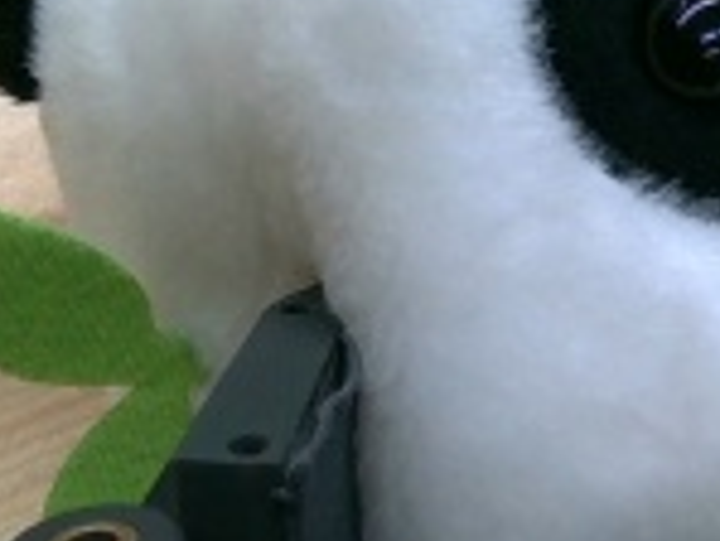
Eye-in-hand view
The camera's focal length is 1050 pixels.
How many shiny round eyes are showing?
There is one shiny round eye showing, partly cut off at the edge.
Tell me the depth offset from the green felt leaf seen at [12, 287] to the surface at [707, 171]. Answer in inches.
-1.9
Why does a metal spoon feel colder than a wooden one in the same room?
Metal conducts heat away from your hand faster than wood does, so it feels colder.
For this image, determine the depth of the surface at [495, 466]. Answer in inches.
3.6
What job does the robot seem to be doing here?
Handling or grasping a plush toy
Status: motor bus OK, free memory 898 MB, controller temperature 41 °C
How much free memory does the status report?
The status reports 898 MB of free memory.
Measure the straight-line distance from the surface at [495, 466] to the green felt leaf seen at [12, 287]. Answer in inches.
2.9
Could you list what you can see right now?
I can see a fluffy white and black plush toy, green leaf-shaped pieces, a dark gripper part and a light wood-look surface.
